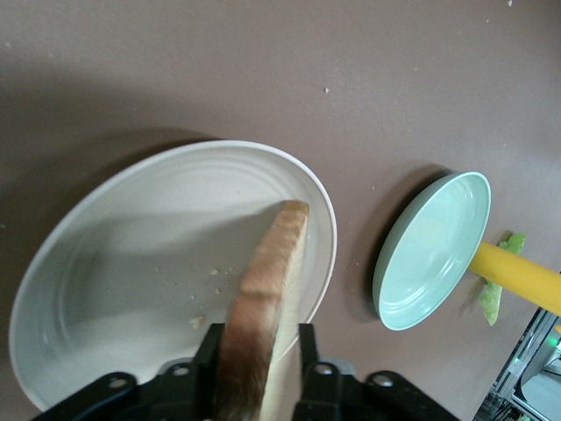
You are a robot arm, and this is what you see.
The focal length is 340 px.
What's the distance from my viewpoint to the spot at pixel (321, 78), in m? 0.225 m
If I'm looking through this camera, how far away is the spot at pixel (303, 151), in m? 0.241 m
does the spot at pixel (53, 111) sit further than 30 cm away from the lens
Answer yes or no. no
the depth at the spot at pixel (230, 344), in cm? 13.2 cm
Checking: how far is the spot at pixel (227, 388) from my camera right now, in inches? 4.9 in
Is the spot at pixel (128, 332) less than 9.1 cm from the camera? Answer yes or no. no
